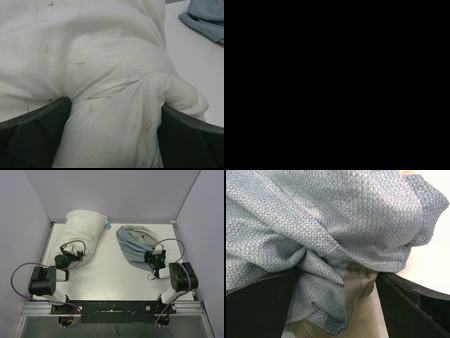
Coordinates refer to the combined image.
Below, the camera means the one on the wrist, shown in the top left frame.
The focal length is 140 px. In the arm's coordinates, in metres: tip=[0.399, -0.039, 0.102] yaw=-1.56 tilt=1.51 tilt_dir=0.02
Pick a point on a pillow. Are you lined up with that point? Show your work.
Pillow: pixel (105, 52)
Spot straight below the gripper: (109, 99)
Offset right in the picture ≈ -0.002 m
Offset up in the picture ≈ 0.021 m
Picture right, in the arm's axes = (cos(yaw), sin(yaw)) = (cos(-1.56), sin(-1.56)) = (0.011, -1.000)
Picture up, in the arm's axes = (-sin(yaw), cos(yaw)) = (1.000, 0.011)
Move = offset right * picture right + offset up * picture up = -0.002 * (0.011, -1.000) + 0.021 * (1.000, 0.011) = (0.021, 0.002) m
New position = tip + move = (0.399, -0.039) + (0.021, 0.002) = (0.420, -0.037) m
Length of the move = sqrt(0.021^2 + 0.002^2) = 0.021 m
Lined up (within 0.02 m)? 0.021 >= 0.02, so no
